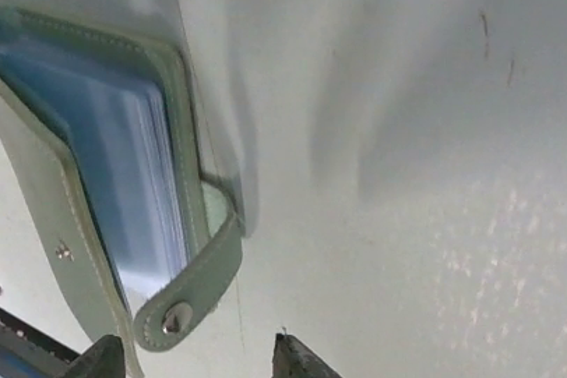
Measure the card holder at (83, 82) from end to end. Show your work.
Actual span ≈ 9.3 cm
Edge pixels: (55, 16), (187, 334)
Span in pixels = √((187 − 55)² + (334 − 16)²) = 344 px
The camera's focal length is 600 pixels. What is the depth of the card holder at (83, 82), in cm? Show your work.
Distance = focal length × actual span / span in pixels = 600 × 9.3 / 344 = 16.2 cm
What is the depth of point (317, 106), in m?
0.132
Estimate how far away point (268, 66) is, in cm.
13.2
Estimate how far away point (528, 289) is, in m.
0.131
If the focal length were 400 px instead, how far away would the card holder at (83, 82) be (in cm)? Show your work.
Distance = focal length × actual span / span in pixels = 400 × 9.3 / 344 = 10.8 cm
